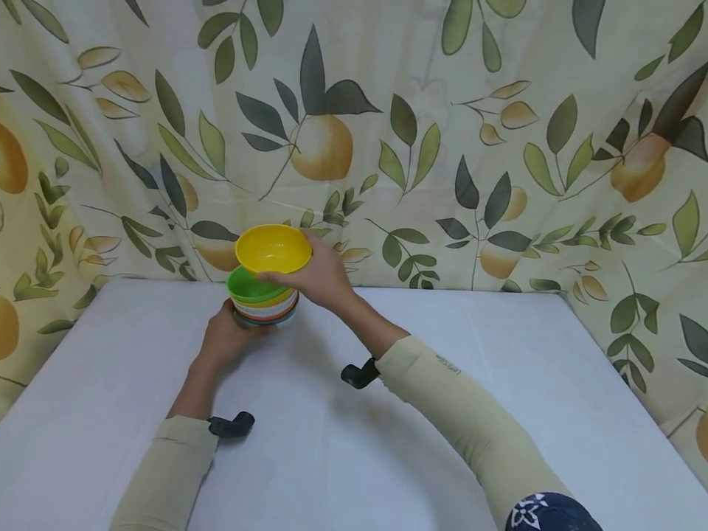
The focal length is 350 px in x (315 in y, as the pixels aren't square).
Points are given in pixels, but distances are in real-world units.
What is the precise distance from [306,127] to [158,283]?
0.48 meters

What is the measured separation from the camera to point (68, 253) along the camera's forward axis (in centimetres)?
61.2

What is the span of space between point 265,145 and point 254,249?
0.17m

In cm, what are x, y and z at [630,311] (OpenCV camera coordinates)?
(48.2, 9.0, 63.8)

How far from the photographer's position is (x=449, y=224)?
67.5cm

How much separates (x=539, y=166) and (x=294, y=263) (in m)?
0.44

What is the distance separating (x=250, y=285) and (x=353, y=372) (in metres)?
0.26

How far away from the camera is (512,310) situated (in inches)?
30.06

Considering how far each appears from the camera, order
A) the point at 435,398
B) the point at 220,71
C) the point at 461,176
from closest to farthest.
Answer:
the point at 435,398 → the point at 220,71 → the point at 461,176

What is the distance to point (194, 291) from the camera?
0.73 m

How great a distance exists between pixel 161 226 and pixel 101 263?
7.32 inches

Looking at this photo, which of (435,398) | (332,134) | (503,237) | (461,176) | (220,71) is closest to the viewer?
(435,398)

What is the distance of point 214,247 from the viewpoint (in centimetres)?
67.5

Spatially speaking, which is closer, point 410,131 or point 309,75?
point 309,75

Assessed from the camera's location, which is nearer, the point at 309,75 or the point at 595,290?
the point at 309,75

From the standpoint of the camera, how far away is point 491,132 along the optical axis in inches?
21.67

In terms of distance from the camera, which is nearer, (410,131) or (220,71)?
(220,71)

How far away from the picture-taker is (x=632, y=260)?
0.62 metres

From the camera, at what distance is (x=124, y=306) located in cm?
65.3

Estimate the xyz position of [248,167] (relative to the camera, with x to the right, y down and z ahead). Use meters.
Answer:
(-0.164, -0.169, 0.543)

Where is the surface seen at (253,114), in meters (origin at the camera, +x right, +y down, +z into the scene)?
(-0.141, -0.234, 0.488)

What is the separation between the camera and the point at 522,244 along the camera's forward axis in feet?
2.34

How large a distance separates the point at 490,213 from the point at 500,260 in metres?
0.13
